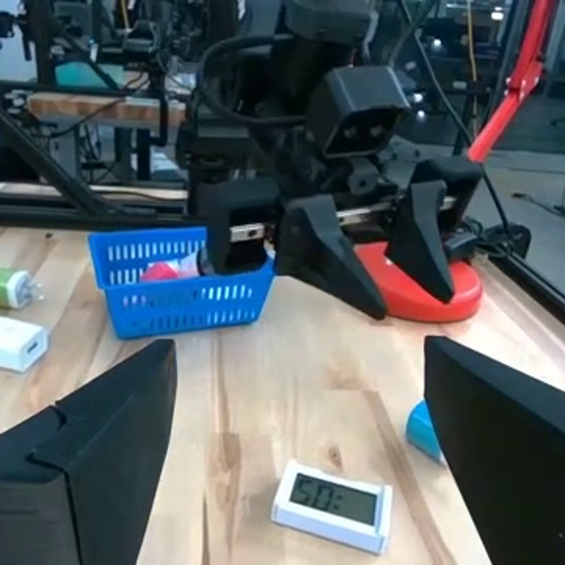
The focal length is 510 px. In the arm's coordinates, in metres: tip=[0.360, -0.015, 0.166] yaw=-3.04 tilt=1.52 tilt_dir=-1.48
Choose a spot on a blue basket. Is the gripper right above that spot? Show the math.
Blue basket: at (165, 306)
Going straight down, the gripper lands: below the image
Error right in the image ≈ -0.082 m
Error up in the image ≈ 0.281 m
Image right, in the arm's axes = (cos(yaw), sin(yaw)) = (cos(-3.04), sin(-3.04)) = (-0.995, -0.101)
Image up, in the arm's axes = (-sin(yaw), cos(yaw)) = (0.101, -0.995)
Move = error right × image right + error up × image up = -0.082 × (-0.995, -0.101) + 0.281 × (0.101, -0.995) = (0.110, -0.271) m
Target = tip + move = (0.360, -0.015) + (0.110, -0.271) = (0.470, -0.286) m
Distance to move = √(0.110² + (-0.271)²) = 0.292 m
Lined up (within 0.02 m)? 0.292 ≥ 0.02, so no
